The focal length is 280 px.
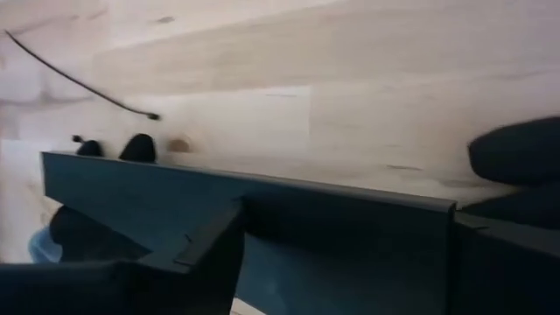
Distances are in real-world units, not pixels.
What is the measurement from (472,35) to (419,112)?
0.04m

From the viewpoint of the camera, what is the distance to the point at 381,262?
8.2 centimetres

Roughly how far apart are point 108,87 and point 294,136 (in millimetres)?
188

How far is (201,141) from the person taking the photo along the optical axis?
0.667ft

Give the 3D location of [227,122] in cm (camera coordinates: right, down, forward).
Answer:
(-3.6, -2.4, 19.1)

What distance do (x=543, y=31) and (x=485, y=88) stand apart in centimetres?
2.7

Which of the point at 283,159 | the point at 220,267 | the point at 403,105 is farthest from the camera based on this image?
the point at 283,159

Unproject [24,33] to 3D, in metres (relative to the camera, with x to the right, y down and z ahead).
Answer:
(-0.287, -0.141, 0.318)

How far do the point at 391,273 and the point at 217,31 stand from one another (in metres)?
0.18

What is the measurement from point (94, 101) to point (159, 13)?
0.11 meters

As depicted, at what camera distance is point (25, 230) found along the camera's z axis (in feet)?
1.17

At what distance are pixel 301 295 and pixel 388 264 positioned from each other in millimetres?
36

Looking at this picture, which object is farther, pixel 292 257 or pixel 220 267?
pixel 292 257

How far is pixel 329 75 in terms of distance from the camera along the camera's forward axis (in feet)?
0.51

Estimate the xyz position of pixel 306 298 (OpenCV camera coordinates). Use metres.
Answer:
(0.009, 0.050, 0.101)

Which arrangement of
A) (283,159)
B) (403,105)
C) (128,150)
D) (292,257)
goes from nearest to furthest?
(292,257), (403,105), (283,159), (128,150)

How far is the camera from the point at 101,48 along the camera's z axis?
25.2 cm

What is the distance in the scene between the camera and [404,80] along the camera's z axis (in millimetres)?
138

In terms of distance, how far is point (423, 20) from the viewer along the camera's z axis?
0.13 meters

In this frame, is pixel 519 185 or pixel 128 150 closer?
pixel 519 185

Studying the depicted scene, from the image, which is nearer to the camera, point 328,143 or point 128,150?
point 328,143

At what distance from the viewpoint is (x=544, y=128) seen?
10.8 cm

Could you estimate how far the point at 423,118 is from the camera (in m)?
0.14
